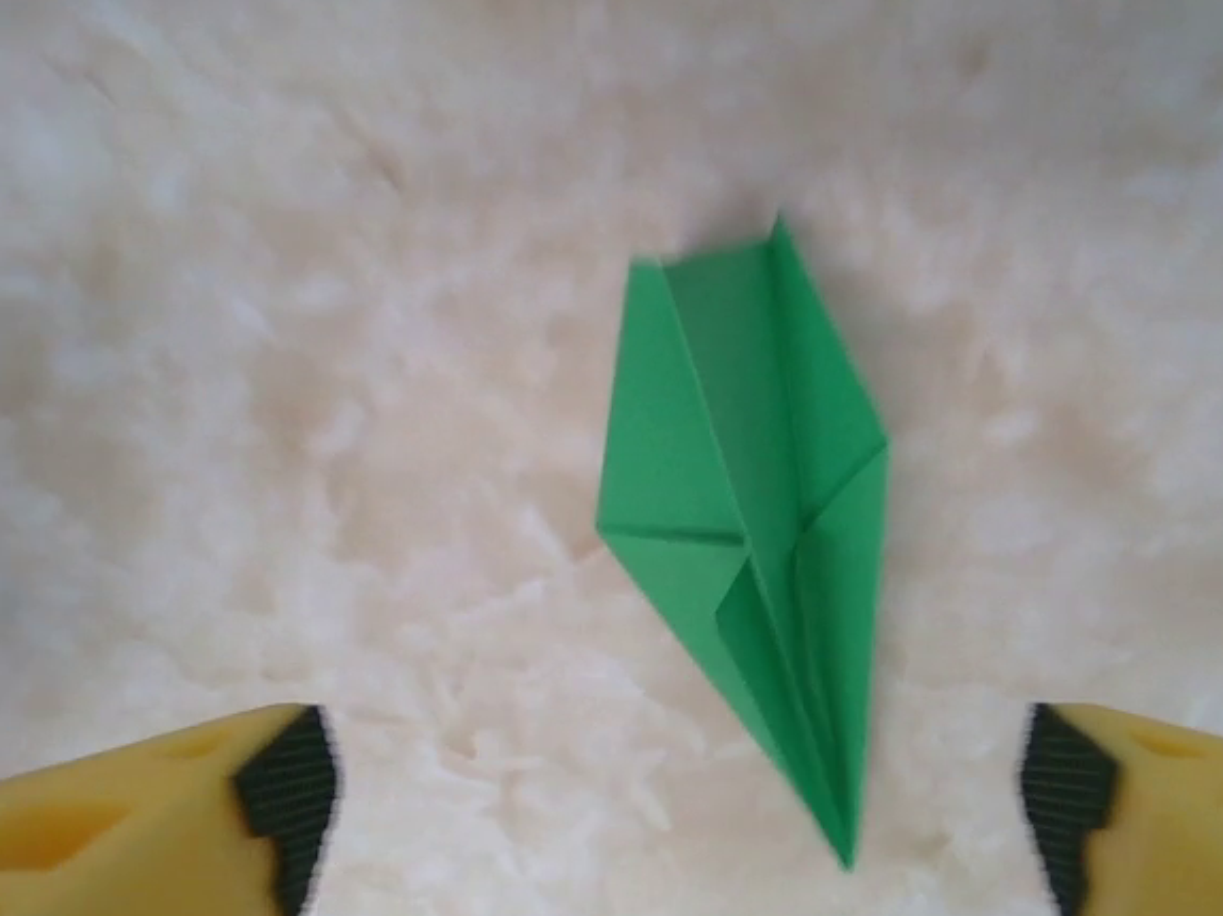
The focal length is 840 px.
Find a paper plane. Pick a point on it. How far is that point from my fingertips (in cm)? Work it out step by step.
Where the fingertips would meet: at (681, 745), depth ≈ 9.3 cm
Paper plane: at (751, 527), depth ≈ 24.9 cm
Ahead = object depth − fingertip depth = 24.9 − 9.3 = 15.6 cm
Right of the fingertips ≈ 2.2 cm
Down from the fingertips ≈ -0.6 cm
Straight-line distance = √(ahead² + right² + down²) = √(15.6² + 2.2² + (-0.6)²) = 15.8 cm
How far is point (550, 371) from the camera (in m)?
0.30
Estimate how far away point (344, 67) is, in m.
0.34
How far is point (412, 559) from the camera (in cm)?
30.0
